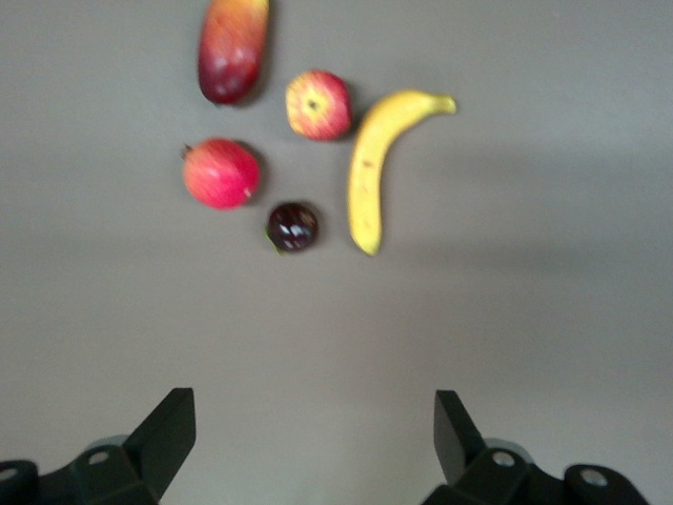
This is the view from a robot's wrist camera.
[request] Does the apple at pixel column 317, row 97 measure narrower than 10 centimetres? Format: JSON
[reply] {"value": true}
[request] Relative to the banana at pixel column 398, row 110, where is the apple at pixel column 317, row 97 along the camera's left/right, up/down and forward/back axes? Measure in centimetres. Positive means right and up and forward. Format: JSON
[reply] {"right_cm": -8.2, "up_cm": 0.5, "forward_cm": -2.3}
